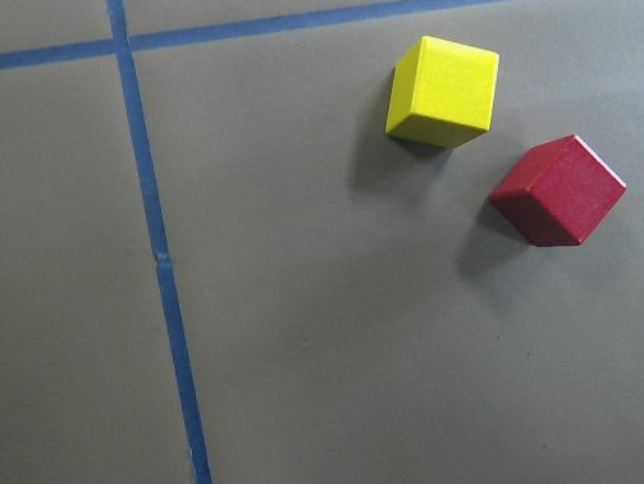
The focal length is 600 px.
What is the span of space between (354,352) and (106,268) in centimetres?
16.2

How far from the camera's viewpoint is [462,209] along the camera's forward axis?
40.1cm

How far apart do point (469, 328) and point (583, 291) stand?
0.086 m

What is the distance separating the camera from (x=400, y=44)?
39.6cm

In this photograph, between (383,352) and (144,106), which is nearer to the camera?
(144,106)

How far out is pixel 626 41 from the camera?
0.431 meters

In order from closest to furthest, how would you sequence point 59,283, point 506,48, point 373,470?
point 59,283 → point 373,470 → point 506,48

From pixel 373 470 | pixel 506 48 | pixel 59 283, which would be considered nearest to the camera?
pixel 59 283

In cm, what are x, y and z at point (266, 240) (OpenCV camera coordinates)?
(-3.5, -0.1, 37.4)

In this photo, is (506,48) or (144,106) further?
(506,48)

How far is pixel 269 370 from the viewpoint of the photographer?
1.218ft

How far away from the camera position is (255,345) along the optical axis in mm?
370

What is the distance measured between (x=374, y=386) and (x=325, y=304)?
6.1 centimetres

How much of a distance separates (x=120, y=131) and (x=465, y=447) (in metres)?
0.297

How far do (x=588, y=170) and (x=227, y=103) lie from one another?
0.224m

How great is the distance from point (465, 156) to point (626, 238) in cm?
13.0

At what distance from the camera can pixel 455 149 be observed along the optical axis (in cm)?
40.2

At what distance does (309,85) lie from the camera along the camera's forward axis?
1.255ft

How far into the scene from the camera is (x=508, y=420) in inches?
15.84

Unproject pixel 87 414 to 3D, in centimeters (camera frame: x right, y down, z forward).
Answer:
(-13.8, 10.2, 34.8)

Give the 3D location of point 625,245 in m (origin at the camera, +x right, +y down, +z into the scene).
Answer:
(0.210, 0.002, 0.425)

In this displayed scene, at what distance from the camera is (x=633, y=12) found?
1.420ft
